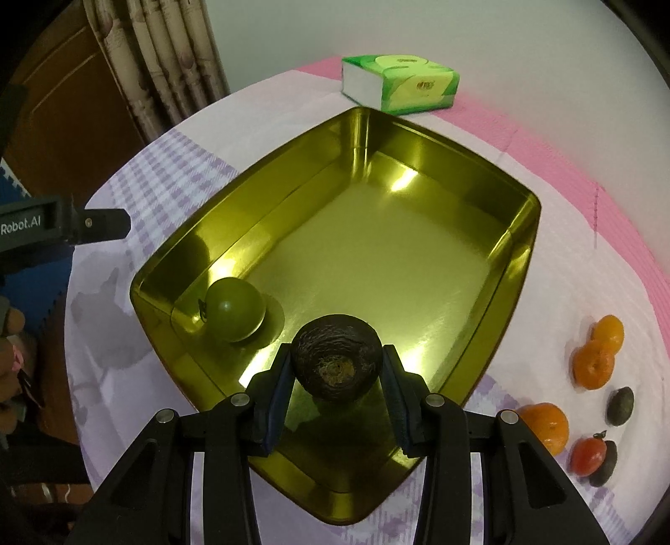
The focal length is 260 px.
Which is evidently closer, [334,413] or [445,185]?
[334,413]

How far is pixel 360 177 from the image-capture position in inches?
8.13

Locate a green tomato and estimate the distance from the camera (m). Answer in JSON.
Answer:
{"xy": [235, 310], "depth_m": 0.129}

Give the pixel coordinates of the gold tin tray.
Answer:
(517, 251)

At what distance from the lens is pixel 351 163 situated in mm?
215

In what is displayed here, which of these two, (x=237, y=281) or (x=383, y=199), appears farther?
(x=383, y=199)

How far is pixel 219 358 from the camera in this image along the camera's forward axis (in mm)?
146

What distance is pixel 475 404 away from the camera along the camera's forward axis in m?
0.128

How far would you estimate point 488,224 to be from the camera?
0.184m

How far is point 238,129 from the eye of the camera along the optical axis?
10.29 inches

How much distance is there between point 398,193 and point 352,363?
15.0cm

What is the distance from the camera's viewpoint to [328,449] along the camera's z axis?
0.122 meters

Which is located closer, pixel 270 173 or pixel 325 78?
pixel 270 173

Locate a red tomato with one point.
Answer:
[588,457]

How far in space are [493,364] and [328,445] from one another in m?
0.113

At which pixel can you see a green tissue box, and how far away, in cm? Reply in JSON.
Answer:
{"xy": [399, 84], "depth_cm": 22.0}

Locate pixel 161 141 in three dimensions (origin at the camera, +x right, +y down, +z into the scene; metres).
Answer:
(-0.263, -0.215, 0.278)

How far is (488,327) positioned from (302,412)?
0.377 feet

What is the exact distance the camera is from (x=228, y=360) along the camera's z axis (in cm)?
14.6

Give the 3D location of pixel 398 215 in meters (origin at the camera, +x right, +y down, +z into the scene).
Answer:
(0.048, -0.052, 0.188)

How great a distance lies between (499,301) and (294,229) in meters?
0.148
